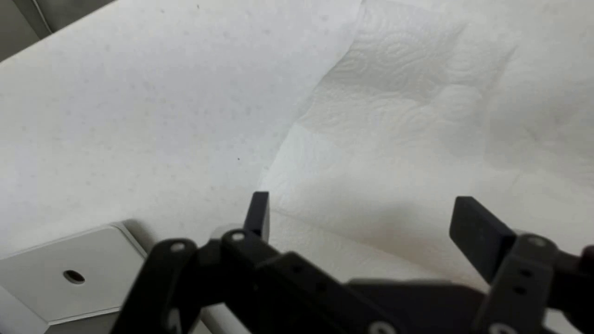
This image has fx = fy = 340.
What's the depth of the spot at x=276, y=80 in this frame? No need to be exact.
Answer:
Its depth is about 23 centimeters.
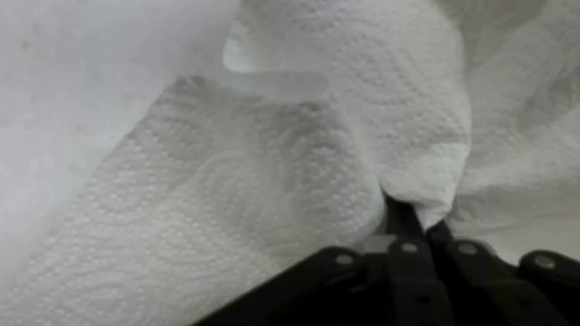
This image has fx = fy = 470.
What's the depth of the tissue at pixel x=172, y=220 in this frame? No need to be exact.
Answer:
Its depth is about 15 centimeters.
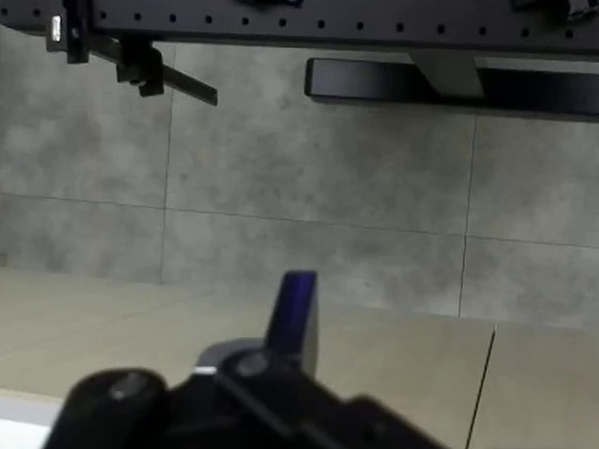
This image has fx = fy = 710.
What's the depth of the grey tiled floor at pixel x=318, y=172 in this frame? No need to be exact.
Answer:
Its depth is about 138 centimeters.
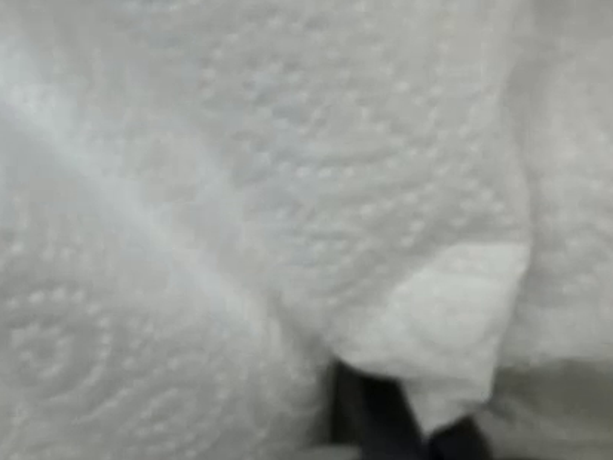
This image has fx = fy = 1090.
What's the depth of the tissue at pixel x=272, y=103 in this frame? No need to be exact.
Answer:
Its depth is about 14 centimeters.
